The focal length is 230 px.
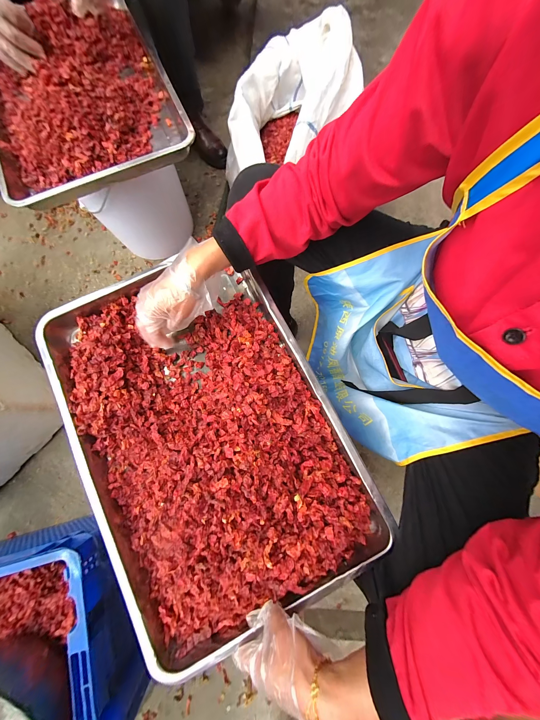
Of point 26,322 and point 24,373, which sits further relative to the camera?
point 26,322

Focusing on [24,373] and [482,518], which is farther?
[24,373]

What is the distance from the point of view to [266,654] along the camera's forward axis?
0.929 feet

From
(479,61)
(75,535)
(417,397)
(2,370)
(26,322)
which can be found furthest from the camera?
(26,322)

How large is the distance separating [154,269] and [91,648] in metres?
0.678

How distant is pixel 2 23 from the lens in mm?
460

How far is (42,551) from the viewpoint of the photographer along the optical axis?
0.467 metres

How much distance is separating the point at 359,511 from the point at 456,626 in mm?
149

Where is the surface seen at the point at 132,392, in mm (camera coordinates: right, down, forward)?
(-227, 54, 385)

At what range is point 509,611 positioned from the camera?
0.199 m

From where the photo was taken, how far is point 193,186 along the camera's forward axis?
3.116ft

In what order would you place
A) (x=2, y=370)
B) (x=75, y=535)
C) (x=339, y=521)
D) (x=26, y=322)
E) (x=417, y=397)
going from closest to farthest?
(x=339, y=521) < (x=417, y=397) < (x=75, y=535) < (x=2, y=370) < (x=26, y=322)

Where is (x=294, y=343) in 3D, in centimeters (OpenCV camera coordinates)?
(4.1, -2.7, 39.2)

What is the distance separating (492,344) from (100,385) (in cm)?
49.2

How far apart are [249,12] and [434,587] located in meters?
2.344

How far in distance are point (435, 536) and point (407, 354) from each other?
10.41 inches

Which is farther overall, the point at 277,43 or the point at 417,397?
the point at 277,43

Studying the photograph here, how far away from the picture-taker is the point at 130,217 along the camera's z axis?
0.701 meters

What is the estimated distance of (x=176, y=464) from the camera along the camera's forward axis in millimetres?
356

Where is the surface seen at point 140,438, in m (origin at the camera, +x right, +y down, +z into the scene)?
(-0.211, 0.128, 0.379)

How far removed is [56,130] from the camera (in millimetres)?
460

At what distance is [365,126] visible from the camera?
219 millimetres

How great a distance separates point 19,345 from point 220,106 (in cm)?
127.2
